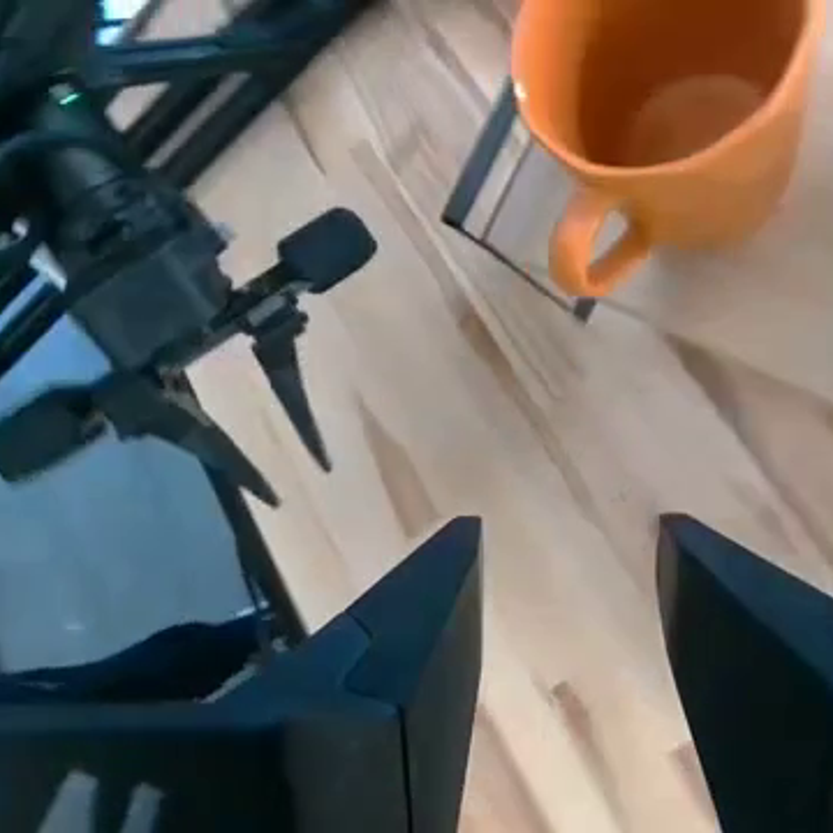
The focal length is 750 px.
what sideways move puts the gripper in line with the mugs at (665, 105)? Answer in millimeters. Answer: 49 mm right.
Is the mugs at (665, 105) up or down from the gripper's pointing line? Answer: Up.
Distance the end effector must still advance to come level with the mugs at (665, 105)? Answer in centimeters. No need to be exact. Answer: Approximately 21 cm.
